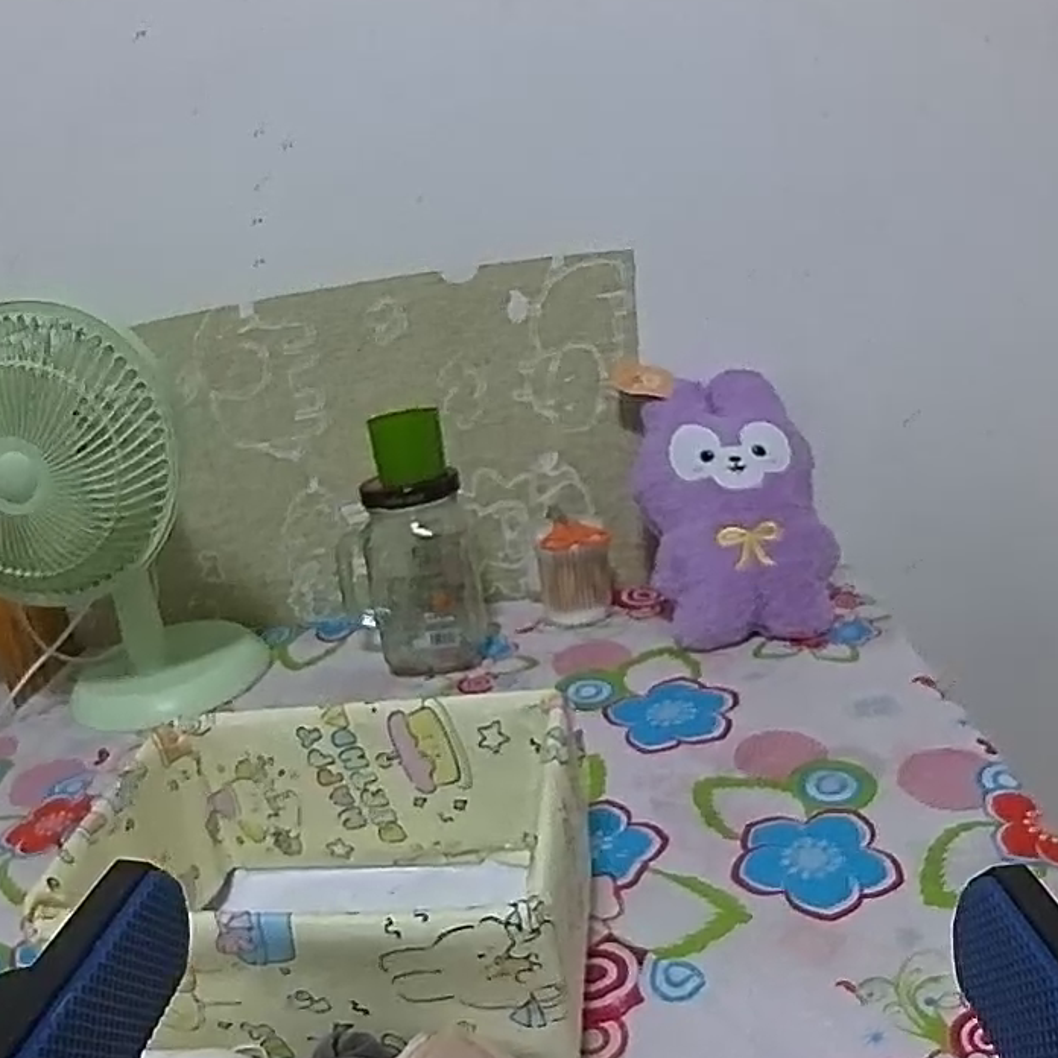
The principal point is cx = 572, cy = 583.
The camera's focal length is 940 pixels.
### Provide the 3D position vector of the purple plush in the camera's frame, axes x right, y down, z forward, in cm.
(11.2, -9.5, 66.3)

